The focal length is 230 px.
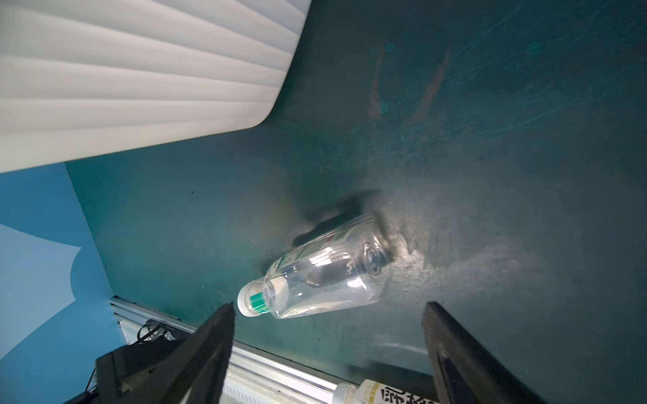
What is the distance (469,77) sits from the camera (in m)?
0.17

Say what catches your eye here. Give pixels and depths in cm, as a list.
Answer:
- bin (140, 69): 11.9 cm

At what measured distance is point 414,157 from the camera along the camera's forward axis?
0.670ft

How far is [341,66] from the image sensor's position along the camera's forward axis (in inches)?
8.29

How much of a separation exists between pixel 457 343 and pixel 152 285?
0.61 metres

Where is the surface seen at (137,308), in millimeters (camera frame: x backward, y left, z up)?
(-578, 474, -273)

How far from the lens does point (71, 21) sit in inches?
3.48

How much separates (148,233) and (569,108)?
0.59 meters

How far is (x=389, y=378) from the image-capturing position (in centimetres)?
27.8

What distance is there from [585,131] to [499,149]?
49mm

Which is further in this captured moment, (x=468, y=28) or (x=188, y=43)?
(x=468, y=28)

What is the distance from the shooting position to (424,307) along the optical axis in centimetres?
23.6

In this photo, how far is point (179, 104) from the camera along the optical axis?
0.499ft

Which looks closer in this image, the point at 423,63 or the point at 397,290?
the point at 423,63

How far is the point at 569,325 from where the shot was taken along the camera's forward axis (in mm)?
187

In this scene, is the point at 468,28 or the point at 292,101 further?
the point at 292,101

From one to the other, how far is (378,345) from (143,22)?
1.094 ft

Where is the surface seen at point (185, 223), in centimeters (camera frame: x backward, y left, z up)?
(-36.8, 22.5, -4.5)
